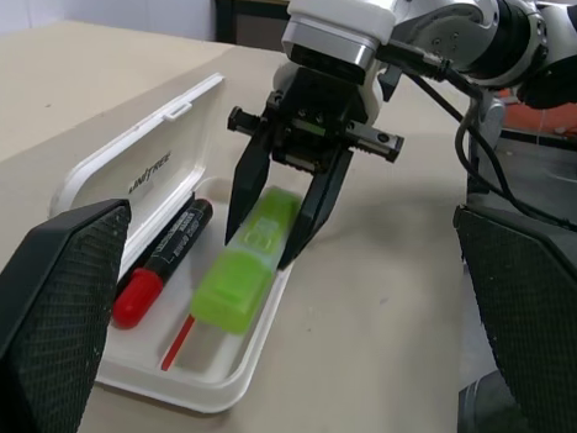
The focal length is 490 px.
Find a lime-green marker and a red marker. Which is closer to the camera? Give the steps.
Lime-green marker: pixel (227, 300), depth ≈ 21.4 cm
Red marker: pixel (147, 279), depth ≈ 26.7 cm
Compare the depths: 21.4 < 26.7
Closer: lime-green marker
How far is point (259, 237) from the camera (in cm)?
25.4
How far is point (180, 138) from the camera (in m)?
0.256
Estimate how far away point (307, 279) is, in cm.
29.7
